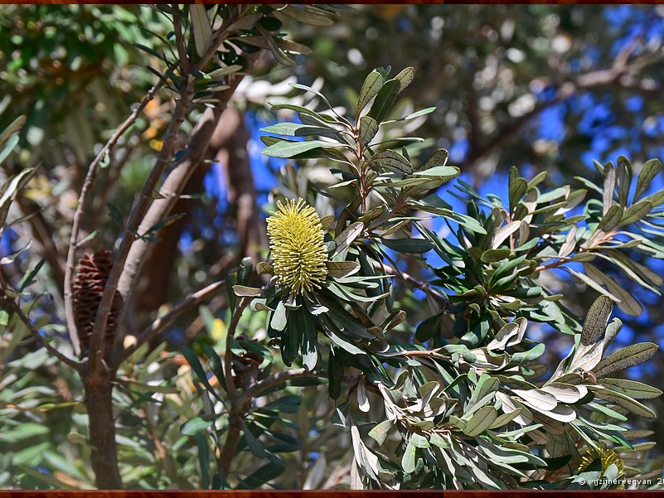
The brown banksia cone seen at column 93, row 297 is how far from the camera in meters? Leave out the unit. Answer: 1.31
Let me know the depth of the yellow banksia flower spike seen at column 298, row 246. In meters, please. Leave out the unit. Answer: 1.07
Give me the direct distance from the yellow banksia flower spike seen at column 298, row 246 to the surface at column 83, row 77. In meters, please. Leave out the unit. Answer: 0.94
